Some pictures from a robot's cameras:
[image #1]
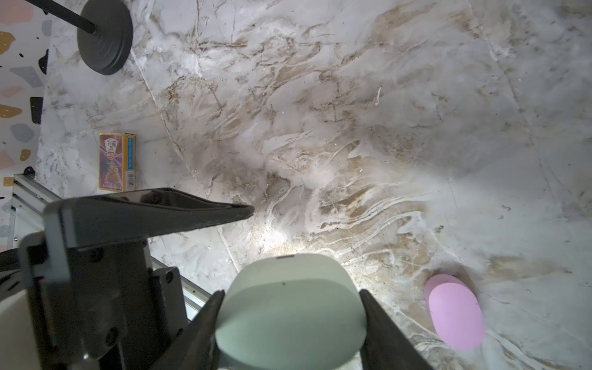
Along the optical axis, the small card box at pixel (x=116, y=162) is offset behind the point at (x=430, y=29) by 126mm.
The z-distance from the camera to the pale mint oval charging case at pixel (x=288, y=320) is 76mm.
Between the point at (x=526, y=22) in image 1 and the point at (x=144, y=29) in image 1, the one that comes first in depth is the point at (x=526, y=22) in image 1.
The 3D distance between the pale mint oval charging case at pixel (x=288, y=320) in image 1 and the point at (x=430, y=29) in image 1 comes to 273mm.
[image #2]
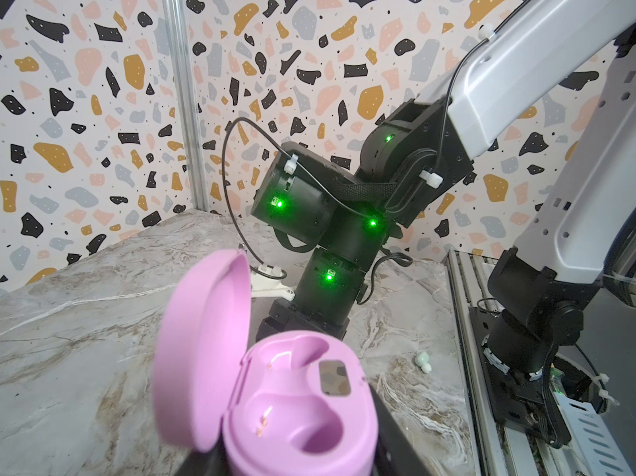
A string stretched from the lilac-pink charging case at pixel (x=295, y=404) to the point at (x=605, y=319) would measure 655mm.
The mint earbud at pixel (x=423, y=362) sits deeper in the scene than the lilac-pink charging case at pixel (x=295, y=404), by 293mm.
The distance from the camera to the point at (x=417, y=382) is 345mm.
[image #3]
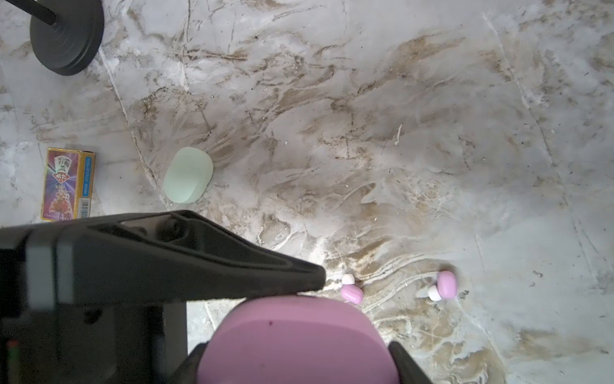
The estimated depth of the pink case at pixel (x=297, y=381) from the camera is 75mm.
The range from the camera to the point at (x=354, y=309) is 88mm.
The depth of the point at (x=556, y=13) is 236mm.
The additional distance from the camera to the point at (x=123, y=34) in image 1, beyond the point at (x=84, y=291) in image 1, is 233mm.
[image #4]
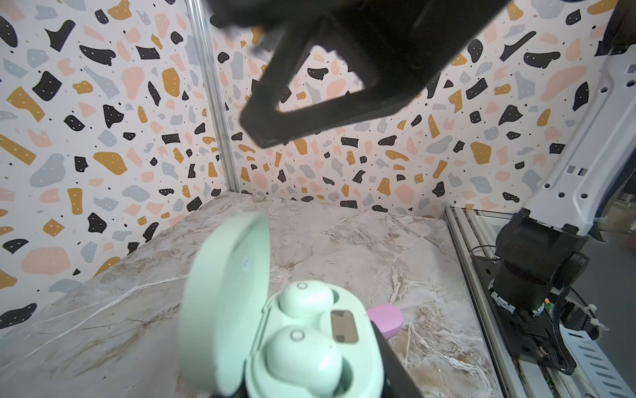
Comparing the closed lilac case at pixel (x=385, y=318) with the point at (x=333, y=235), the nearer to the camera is the closed lilac case at pixel (x=385, y=318).
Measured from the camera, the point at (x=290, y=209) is 671mm away.
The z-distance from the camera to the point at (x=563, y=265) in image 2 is 288mm.
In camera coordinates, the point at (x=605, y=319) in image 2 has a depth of 486mm.
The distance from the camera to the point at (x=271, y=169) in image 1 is 270mm.
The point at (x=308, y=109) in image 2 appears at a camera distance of 664mm.
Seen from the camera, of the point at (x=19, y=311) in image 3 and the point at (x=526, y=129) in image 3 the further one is the point at (x=526, y=129) in image 3.
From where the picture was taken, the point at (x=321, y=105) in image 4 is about 95mm away.
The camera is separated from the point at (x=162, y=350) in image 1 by 128mm.
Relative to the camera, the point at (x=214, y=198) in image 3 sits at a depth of 304mm.
